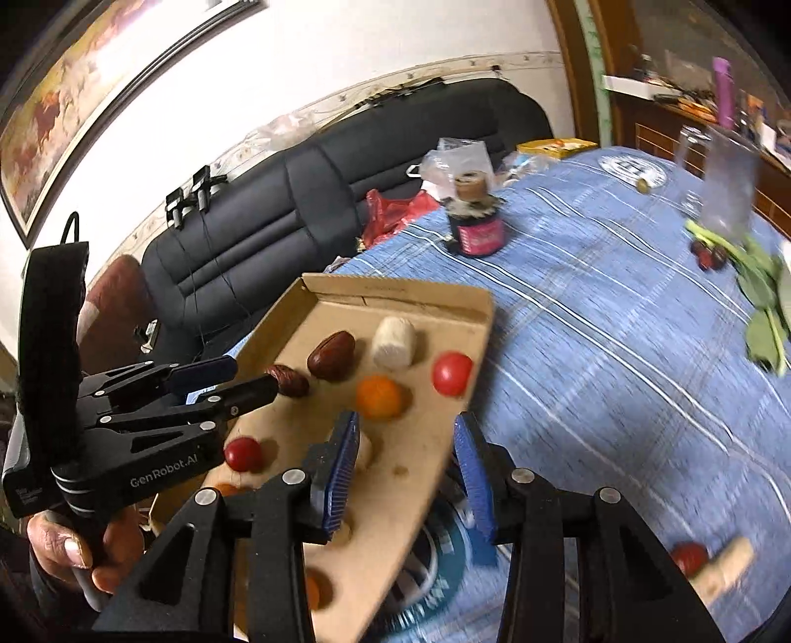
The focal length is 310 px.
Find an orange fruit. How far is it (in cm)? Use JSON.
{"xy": [380, 396], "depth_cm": 20.4}
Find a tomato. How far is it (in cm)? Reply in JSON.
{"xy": [451, 369], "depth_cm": 20.3}
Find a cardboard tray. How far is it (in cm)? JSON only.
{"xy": [391, 496], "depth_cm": 18.1}
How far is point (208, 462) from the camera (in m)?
0.10
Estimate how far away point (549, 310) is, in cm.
23.9
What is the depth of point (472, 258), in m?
0.32
